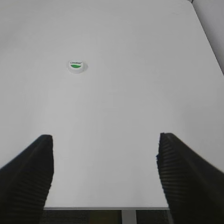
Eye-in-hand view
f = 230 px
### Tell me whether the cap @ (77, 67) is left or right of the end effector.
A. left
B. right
A

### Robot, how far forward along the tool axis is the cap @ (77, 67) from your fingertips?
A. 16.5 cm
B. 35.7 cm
B

